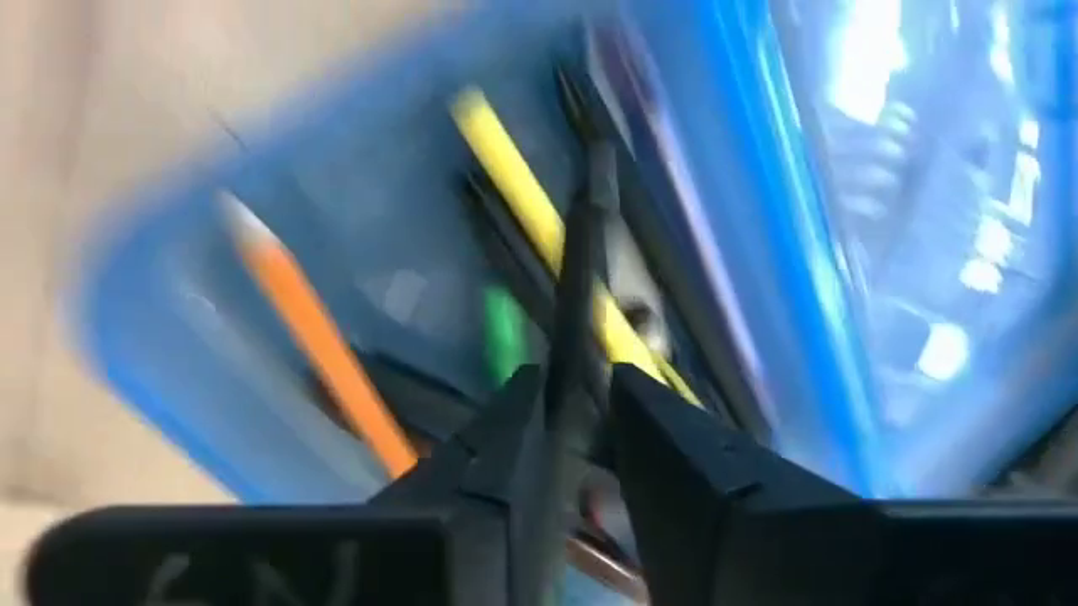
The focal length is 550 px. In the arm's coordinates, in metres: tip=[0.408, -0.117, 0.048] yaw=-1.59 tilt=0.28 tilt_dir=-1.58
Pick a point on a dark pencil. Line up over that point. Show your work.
Dark pencil: pixel (580, 253)
Spot straight below the gripper: (533, 317)
Error right in the picture ≈ 0.011 m
Error up in the picture ≈ 0.018 m
Picture right, in the arm's axes = (cos(yaw), sin(yaw)) = (cos(-1.59), sin(-1.59)) = (-0.019, -1.000)
Picture up, in the arm's axes = (-sin(yaw), cos(yaw)) = (1.000, -0.019)
Move = error right × picture right + error up × picture up = 0.011 × (-0.019, -1.000) + 0.018 × (1.000, -0.019) = (0.018, -0.011) m
Target = tip + move = (0.408, -0.117) + (0.018, -0.011) = (0.426, -0.128) m
Distance to move = √(0.018² + (-0.011)²) = 0.021 m
Lined up to begin with (within 0.02 m)? 0.021 ≥ 0.02, so no
